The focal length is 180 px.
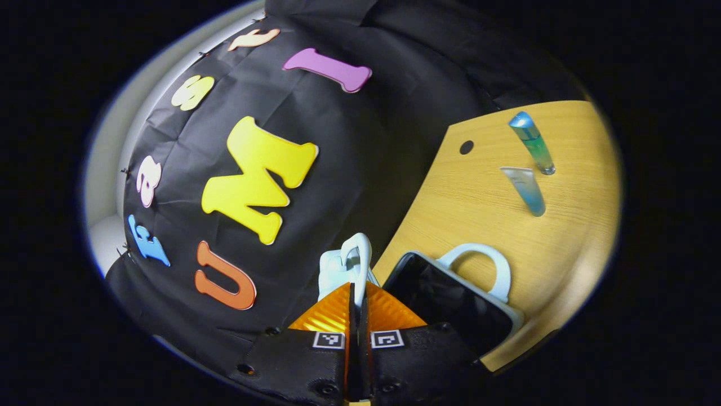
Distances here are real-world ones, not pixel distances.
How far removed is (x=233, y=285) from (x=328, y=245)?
41.1 centimetres

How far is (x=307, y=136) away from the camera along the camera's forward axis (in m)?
0.45

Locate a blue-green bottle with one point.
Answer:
(532, 142)

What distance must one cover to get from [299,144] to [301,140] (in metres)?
0.01

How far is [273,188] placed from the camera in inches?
17.91

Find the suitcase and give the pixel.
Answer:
(450,299)

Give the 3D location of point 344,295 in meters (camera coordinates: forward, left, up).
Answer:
(0.110, 0.010, -0.070)

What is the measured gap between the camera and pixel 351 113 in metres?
0.46

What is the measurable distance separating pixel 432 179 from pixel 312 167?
1.229 ft

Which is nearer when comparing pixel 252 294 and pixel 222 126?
pixel 222 126

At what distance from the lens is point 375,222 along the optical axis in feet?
1.76

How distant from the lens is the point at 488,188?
1.089 feet

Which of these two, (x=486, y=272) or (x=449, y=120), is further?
(x=449, y=120)

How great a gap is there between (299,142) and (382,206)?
0.32 metres

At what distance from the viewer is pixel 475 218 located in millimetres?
337

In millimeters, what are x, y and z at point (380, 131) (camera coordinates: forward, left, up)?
(493, -65, 254)

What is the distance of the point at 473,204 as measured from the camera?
35.8cm

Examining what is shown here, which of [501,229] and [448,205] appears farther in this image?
[448,205]

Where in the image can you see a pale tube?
[525,189]

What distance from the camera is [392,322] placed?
0.254 feet
